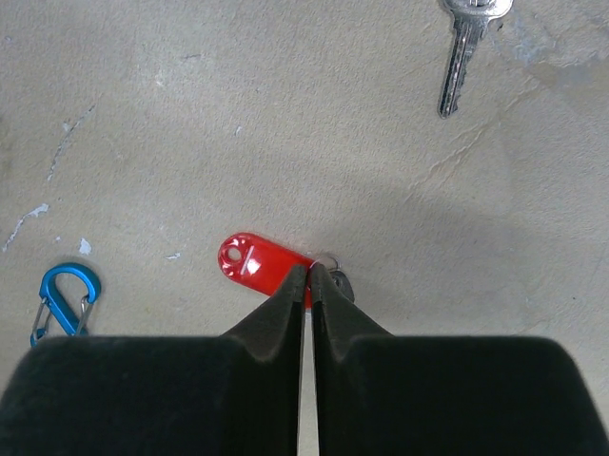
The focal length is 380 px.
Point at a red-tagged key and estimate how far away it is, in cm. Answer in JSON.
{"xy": [250, 260], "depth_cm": 15.3}
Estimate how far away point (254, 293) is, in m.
0.16
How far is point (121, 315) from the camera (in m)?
0.17
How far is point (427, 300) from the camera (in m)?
0.16
